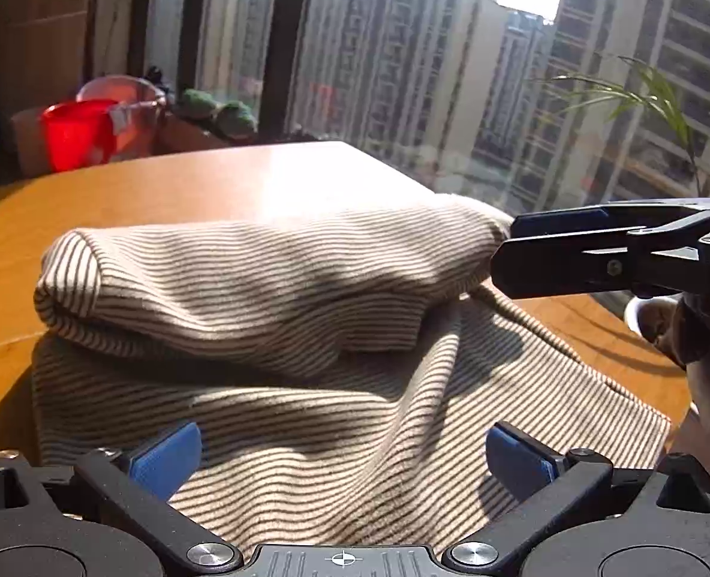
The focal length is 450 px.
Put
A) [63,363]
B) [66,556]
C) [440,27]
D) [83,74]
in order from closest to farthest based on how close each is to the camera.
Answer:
[66,556]
[63,363]
[440,27]
[83,74]

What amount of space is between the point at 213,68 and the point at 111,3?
0.859m

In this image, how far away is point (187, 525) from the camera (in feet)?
0.217

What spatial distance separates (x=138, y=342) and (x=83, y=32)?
2272mm

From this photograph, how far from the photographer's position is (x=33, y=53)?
1374 millimetres

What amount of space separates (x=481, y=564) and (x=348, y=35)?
149.4 centimetres

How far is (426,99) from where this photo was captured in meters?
1.215

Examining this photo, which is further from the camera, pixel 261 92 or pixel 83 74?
pixel 83 74

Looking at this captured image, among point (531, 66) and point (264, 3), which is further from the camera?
point (264, 3)

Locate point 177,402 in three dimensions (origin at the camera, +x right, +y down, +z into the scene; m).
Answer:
(-0.064, 0.040, 0.149)

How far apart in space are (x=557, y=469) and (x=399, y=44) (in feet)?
4.421

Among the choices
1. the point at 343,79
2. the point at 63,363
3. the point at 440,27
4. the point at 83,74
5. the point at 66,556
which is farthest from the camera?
the point at 83,74

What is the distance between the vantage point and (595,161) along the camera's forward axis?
986mm

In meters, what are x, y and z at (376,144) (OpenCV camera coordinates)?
(0.071, -0.455, 1.371)

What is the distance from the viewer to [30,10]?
1.237 meters

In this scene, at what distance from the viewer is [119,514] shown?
2.66 inches

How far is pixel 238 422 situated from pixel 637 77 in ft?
3.752

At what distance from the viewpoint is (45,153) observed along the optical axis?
1399 mm

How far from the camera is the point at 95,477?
0.076 meters

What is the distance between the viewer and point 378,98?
1.307m

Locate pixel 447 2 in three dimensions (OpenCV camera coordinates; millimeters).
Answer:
(265, -808, 1058)

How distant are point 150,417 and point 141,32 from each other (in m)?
2.509

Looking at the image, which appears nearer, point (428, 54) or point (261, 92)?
point (428, 54)
